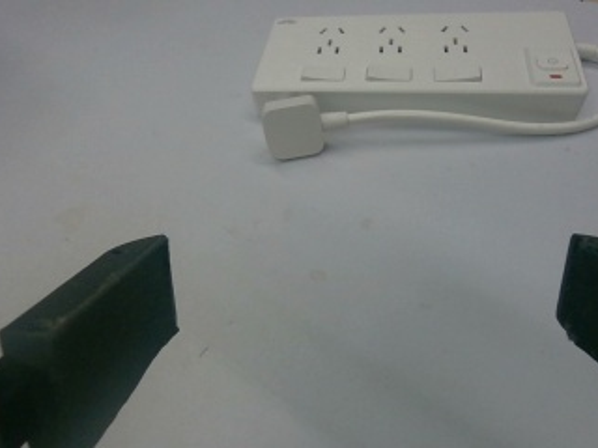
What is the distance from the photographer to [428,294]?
20.2cm

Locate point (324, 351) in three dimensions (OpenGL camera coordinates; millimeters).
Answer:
(12, -62, -195)

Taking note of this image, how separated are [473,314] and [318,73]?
18.1 cm

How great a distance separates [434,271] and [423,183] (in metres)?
0.059

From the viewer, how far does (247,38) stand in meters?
0.354

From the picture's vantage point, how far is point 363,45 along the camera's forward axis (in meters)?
0.283

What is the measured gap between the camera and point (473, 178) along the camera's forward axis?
0.237m

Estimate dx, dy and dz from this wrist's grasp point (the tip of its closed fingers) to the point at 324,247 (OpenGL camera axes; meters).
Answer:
(-0.002, -0.005, -0.116)

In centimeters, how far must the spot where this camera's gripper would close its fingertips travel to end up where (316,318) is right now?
10.2

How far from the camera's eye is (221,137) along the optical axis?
0.952ft

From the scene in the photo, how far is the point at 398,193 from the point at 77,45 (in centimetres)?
33.5

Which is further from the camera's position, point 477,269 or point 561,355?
point 477,269

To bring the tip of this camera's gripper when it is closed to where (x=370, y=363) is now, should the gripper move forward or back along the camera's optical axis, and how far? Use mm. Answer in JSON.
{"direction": "forward", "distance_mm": 77}

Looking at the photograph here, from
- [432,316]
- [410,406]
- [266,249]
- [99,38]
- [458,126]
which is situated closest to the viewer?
[410,406]

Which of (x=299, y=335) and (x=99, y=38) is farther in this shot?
(x=99, y=38)

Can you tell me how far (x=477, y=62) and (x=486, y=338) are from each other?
0.176 metres

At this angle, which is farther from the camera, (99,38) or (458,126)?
(99,38)

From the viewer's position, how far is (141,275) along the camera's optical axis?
0.081m

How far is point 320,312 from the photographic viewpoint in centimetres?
20.7

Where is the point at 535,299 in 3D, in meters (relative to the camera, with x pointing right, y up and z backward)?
(0.116, -0.037, -0.191)

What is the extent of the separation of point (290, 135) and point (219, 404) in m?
0.156

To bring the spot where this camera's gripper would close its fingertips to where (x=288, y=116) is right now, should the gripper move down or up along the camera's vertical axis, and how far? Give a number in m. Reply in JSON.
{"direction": "up", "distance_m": 0.074}

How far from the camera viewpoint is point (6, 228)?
0.273 meters

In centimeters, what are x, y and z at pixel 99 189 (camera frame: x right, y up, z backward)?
(-13.2, 2.3, -27.9)

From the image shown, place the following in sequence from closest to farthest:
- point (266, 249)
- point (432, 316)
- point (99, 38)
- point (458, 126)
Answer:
point (432, 316)
point (266, 249)
point (458, 126)
point (99, 38)

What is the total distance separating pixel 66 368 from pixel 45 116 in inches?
13.16

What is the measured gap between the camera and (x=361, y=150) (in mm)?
263
